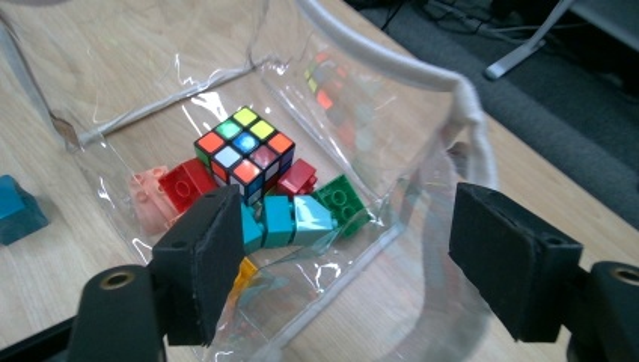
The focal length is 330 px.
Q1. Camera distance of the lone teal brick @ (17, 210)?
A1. 223 millimetres.

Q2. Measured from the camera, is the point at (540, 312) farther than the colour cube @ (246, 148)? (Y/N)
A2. N.

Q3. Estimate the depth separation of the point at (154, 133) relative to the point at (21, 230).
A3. 71 millimetres.

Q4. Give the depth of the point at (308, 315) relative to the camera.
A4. 250 millimetres.

